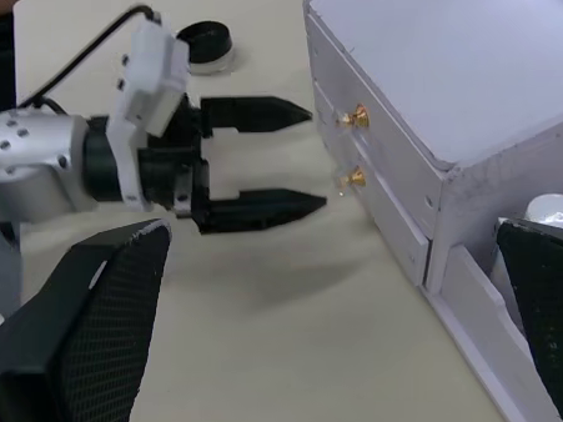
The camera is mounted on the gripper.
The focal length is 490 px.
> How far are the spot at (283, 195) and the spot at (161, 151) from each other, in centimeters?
I'd say 7.4 cm.
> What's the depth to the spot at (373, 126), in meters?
Its depth is about 0.268 m.
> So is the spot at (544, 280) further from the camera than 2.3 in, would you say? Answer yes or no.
Yes.
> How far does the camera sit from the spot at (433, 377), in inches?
10.8 in from the camera.
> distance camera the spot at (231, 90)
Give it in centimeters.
Its depth is about 44.2 cm.
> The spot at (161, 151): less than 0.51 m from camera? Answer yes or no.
Yes.
